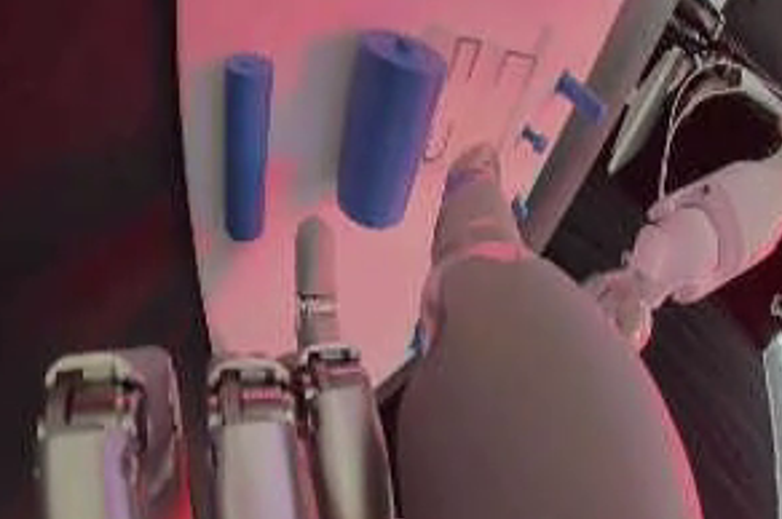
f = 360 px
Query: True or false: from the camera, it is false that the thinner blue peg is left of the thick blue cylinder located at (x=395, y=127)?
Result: False
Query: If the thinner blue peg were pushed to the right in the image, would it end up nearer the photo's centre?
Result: Yes
